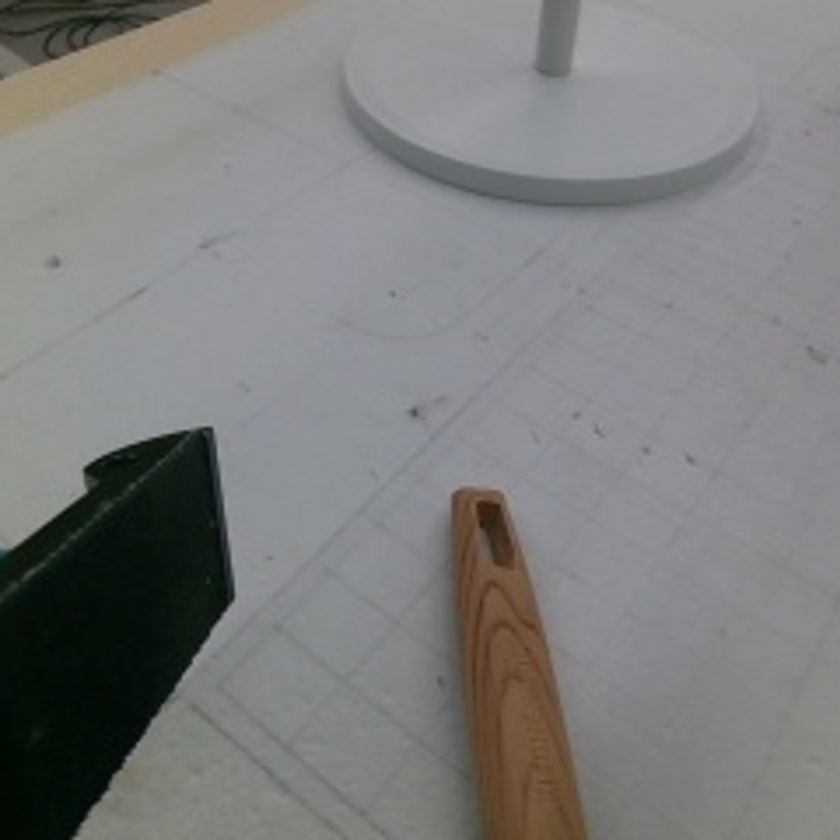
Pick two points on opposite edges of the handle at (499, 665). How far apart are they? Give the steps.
Actual span ≈ 2.0 cm
Edge pixels: (464, 670), (548, 660)
Span in pixels = √((548 - 464)² + (670 - 660)²) = 85 px
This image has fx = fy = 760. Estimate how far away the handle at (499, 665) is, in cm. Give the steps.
Depth = focal length · actual span / span in pixels = 760 · 2.0 / 85 = 17.9 cm
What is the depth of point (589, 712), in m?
0.186
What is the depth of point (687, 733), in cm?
18.4
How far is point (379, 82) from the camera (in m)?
0.362
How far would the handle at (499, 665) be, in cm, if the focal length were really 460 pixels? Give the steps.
Depth = focal length · actual span / span in pixels = 460 · 2.0 / 85 = 10.8 cm
